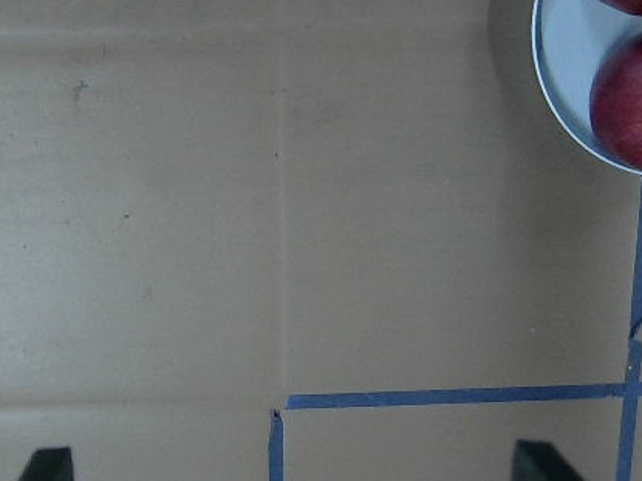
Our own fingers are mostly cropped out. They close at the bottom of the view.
How far off is the plate seen at (549, 31) from the hand's fingertips?
13.9 in
